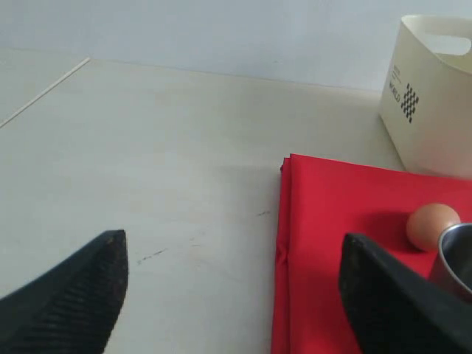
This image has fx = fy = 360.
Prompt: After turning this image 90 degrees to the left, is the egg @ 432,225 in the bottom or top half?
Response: top

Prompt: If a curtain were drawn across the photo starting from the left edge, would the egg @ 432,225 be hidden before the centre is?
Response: no

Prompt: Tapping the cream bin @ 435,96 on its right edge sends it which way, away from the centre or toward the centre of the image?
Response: toward the centre

